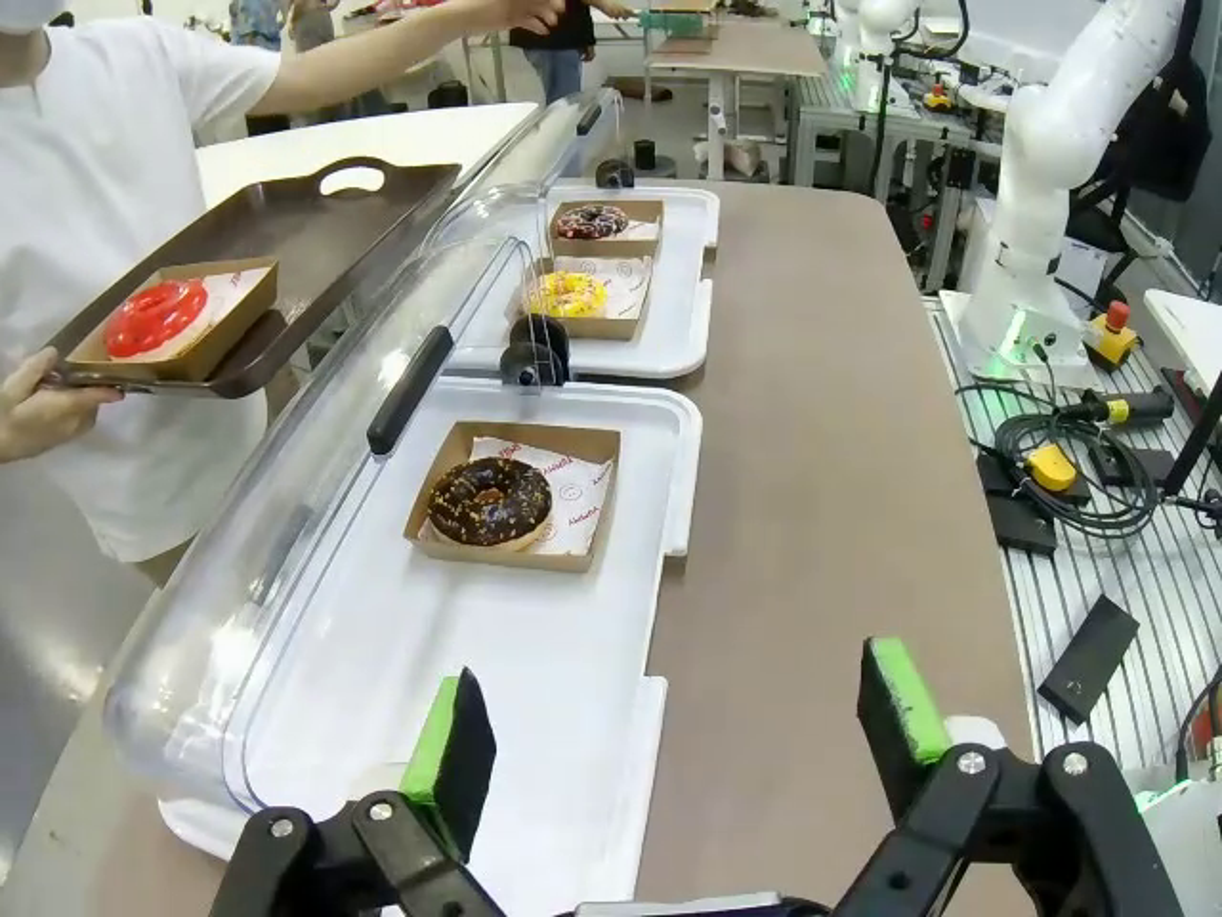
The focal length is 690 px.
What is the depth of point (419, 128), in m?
1.407
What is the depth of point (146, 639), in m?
0.271
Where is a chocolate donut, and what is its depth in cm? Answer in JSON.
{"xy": [489, 501], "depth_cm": 50.9}
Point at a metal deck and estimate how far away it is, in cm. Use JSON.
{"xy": [1159, 574], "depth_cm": 61.8}
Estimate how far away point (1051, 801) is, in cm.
7.8
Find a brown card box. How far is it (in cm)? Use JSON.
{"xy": [583, 444], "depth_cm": 56.1}
